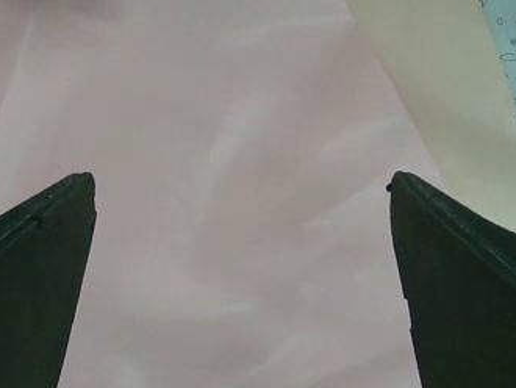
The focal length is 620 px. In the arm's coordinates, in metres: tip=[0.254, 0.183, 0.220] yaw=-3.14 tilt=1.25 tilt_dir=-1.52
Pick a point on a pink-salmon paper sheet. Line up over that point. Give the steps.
Pink-salmon paper sheet: pixel (202, 69)
Where the gripper would land: (301, 275)
Gap right in the image ≈ -0.055 m
Gap up in the image ≈ 0.120 m
Image right, in the arm's axes = (cos(yaw), sin(yaw)) = (cos(-3.14), sin(-3.14)) = (-1.000, -0.002)
Image up, in the arm's axes = (-sin(yaw), cos(yaw)) = (0.002, -1.000)
Move = gap right * image right + gap up * image up = -0.055 * (-1.000, -0.002) + 0.120 * (0.002, -1.000) = (0.055, -0.120) m
Goal = tip + move = (0.254, 0.183) + (0.055, -0.120) = (0.309, 0.063) m
Length of the move = sqrt(0.055^2 + (-0.120)^2) = 0.132 m
Lined up already (within 0.02 m)? 0.132 >= 0.02, so no
